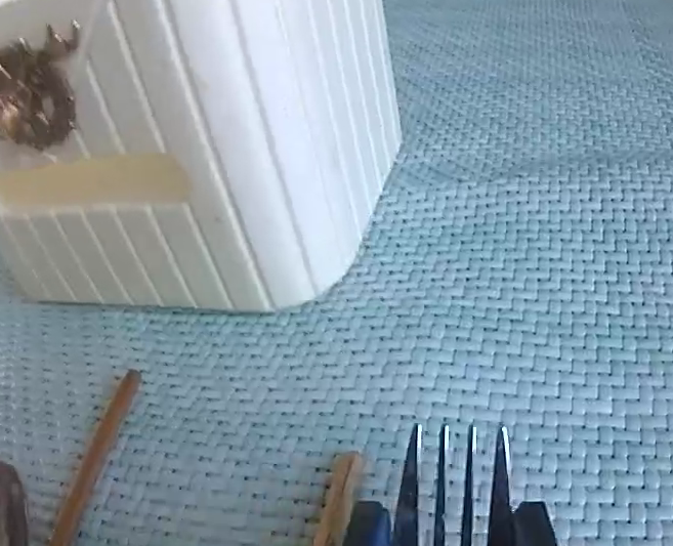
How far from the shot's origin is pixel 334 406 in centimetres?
17.9

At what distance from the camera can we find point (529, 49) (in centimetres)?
33.5

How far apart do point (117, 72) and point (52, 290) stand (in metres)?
0.118

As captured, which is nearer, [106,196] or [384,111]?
[106,196]

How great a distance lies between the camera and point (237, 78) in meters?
0.156

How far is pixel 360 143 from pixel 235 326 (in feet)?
0.249

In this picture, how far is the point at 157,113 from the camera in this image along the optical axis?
16.3 centimetres

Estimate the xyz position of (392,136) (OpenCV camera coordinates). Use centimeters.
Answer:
(2.2, -5.6, 25.3)

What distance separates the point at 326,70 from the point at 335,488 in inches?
4.67

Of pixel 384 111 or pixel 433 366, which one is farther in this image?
pixel 384 111

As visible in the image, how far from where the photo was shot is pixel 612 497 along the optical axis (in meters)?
0.139

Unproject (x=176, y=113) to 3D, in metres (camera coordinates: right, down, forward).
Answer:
(-0.043, -0.043, 0.162)

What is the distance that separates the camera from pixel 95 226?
8.01 inches

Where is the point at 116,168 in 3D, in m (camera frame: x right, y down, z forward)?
(-0.067, -0.033, 0.182)

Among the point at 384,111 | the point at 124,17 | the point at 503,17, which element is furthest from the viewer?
the point at 503,17

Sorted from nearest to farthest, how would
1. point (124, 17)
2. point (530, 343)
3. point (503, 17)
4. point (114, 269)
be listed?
point (124, 17)
point (530, 343)
point (114, 269)
point (503, 17)

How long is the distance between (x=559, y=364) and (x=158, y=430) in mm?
124

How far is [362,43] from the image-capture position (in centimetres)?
21.1

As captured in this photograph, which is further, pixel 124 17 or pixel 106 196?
pixel 106 196

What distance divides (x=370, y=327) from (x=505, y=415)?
0.054 meters

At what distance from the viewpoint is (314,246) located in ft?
0.657

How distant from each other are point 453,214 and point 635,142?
93mm

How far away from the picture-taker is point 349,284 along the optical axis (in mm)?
219
